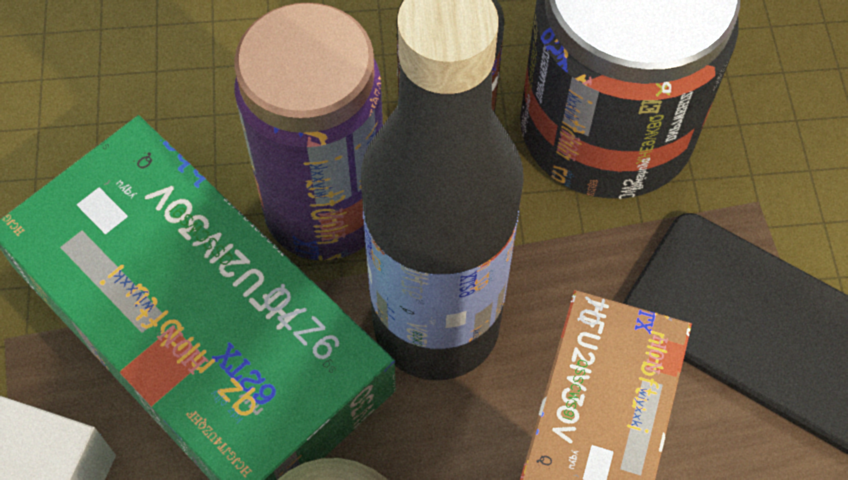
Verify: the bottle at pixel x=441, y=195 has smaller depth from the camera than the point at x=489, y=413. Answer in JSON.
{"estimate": true}

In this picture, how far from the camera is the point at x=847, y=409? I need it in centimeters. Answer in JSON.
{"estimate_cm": 54.0}

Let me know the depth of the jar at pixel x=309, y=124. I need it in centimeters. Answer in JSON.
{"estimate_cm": 47.1}

